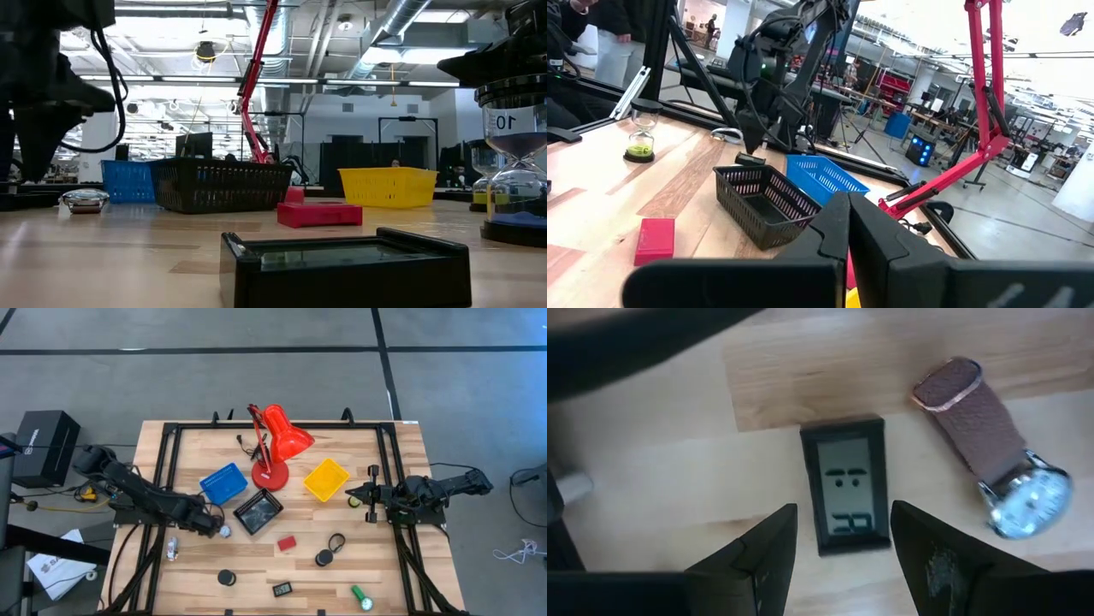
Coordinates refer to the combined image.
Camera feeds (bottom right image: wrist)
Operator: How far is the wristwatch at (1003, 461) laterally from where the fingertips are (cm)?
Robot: right by 6.7 cm
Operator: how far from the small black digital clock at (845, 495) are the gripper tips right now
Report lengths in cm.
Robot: about 1.5 cm
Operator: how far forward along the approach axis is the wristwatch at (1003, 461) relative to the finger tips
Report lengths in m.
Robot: about 0.014 m
